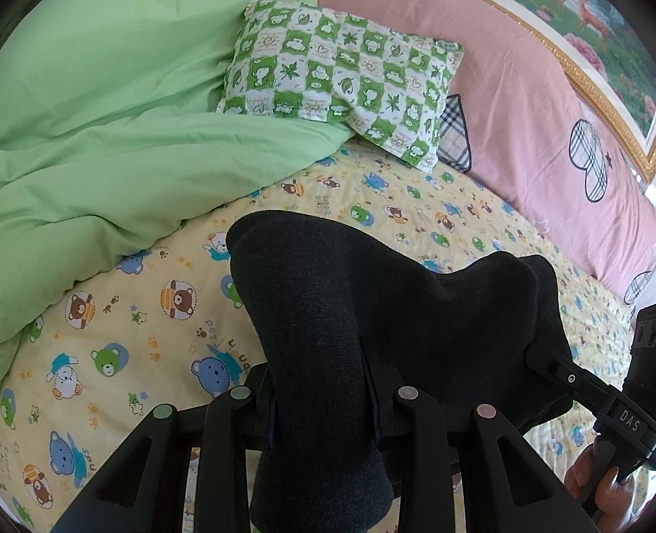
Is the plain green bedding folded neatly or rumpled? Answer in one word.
Rumpled
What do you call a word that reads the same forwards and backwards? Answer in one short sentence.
A word that reads the same forwards and backwards is called a palindrome.
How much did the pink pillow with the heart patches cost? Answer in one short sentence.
I can't tell from the photo what the pink pillow cost.
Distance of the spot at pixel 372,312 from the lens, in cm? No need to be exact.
Estimated at 13 cm.
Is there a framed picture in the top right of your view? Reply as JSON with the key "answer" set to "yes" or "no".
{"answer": "yes"}
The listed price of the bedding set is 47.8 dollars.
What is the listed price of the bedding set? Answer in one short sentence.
The listed price of the bedding set is 47.8 dollars.
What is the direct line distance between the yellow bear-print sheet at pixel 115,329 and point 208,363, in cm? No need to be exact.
Estimated: 8 cm.
